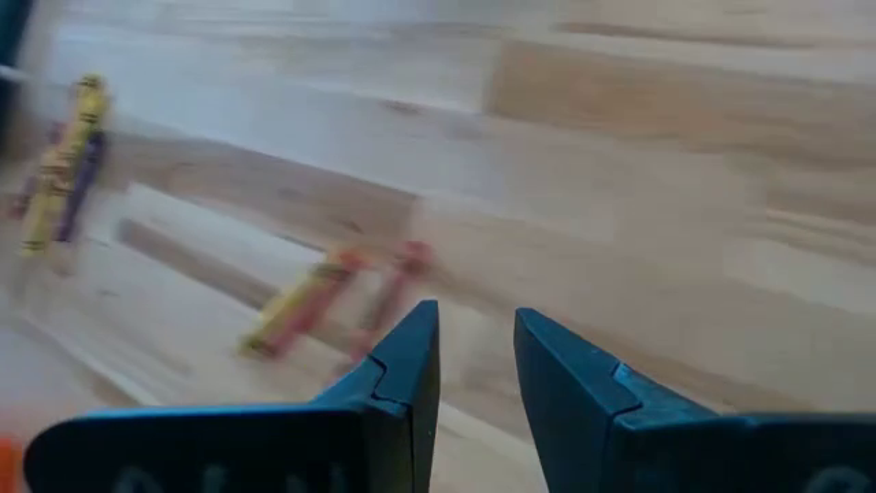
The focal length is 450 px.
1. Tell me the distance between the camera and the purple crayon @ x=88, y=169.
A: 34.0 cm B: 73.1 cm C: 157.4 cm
A
